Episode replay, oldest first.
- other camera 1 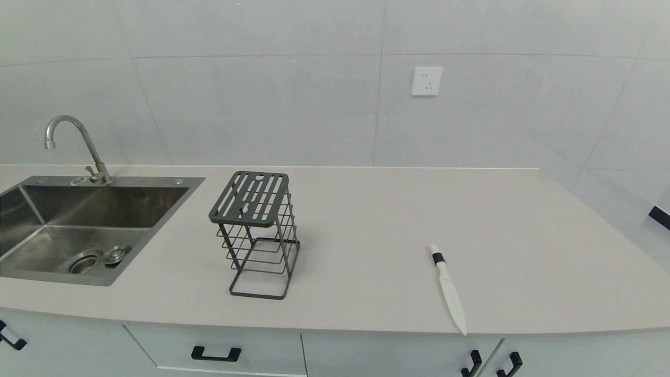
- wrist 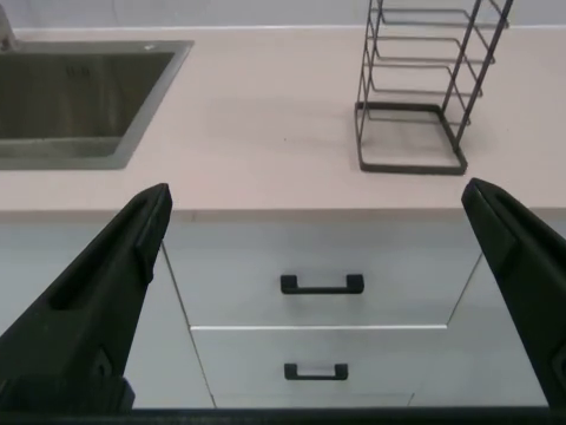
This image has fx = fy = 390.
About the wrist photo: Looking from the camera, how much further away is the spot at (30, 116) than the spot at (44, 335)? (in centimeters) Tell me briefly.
Roughly 66.9 centimetres farther from the camera.
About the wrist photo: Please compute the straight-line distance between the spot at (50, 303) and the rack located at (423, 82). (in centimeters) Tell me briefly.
57.6 centimetres
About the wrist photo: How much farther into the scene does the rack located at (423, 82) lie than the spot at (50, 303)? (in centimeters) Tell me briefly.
Around 47.5 centimetres, I think.
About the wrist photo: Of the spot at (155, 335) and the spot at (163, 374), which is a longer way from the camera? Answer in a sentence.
My answer is the spot at (163, 374).
